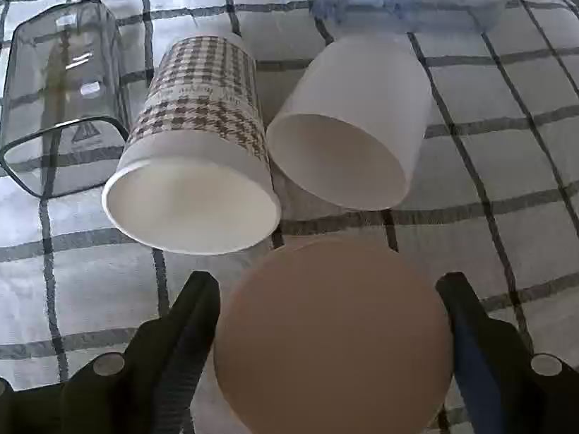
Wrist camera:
**If I add a logo on one half, which half keeps it off the part of the checked cloth at (560,185), left or right?**
Left

**To push the checked cloth at (560,185) off the nearer of the photo's left and right edges, which side of it do I poke, left or right?**
Left

